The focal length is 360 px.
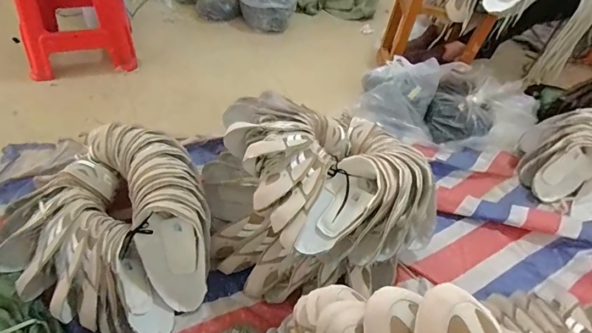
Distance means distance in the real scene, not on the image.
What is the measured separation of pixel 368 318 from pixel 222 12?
152.6 cm

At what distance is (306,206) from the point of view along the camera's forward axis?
2.402 feet

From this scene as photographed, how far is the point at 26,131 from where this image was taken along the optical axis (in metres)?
1.125

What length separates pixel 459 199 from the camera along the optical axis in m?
1.133

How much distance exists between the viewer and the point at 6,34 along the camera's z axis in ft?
4.460

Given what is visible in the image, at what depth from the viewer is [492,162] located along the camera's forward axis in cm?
128.4

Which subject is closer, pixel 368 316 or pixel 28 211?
pixel 368 316

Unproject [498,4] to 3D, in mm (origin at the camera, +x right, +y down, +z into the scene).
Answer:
(628, -516, 1251)

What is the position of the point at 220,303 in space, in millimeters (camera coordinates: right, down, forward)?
(-175, 307, 811)

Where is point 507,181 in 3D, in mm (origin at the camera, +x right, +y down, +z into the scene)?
(644, 45, 1241)

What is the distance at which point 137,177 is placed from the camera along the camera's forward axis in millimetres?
805

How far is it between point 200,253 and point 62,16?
129.5 cm

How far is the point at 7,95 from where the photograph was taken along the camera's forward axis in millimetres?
1089

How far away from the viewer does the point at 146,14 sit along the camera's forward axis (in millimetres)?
1550

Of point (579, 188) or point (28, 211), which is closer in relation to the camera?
point (28, 211)

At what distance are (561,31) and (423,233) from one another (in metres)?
1.122

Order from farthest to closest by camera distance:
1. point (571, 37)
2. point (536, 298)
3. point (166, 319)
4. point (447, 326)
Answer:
point (571, 37) > point (536, 298) > point (166, 319) > point (447, 326)

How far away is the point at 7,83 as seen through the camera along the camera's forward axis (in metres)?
1.095

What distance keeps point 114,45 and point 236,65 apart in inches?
18.90

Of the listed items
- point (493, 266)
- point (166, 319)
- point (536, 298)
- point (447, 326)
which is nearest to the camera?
point (447, 326)

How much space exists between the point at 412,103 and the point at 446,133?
0.469ft

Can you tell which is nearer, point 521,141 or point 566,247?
point 566,247

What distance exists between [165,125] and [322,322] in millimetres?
932
